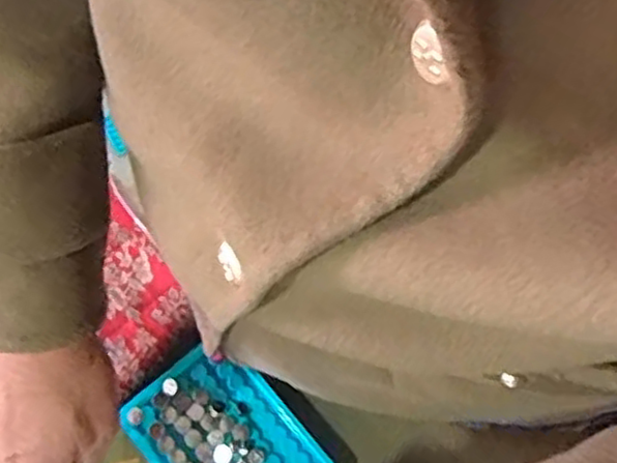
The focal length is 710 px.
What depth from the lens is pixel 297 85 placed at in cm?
19.0

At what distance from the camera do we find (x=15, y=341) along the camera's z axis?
0.31 meters

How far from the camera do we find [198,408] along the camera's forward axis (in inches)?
19.58

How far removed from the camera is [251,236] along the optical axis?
0.703 ft

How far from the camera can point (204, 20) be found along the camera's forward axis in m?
0.19

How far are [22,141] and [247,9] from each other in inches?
5.87

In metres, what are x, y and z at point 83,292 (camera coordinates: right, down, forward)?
(-0.105, 0.028, 0.324)

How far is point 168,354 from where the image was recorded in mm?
519

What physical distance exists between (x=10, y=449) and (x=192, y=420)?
0.17 metres

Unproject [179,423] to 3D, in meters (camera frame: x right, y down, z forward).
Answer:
(-0.090, 0.131, 0.493)

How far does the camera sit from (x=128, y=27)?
0.24m

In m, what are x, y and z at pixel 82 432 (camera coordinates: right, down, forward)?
(-0.111, 0.098, 0.345)

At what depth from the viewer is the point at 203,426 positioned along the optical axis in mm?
493

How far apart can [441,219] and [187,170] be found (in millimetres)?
85

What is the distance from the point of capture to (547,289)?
0.559 feet

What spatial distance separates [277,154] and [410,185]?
4.7 cm
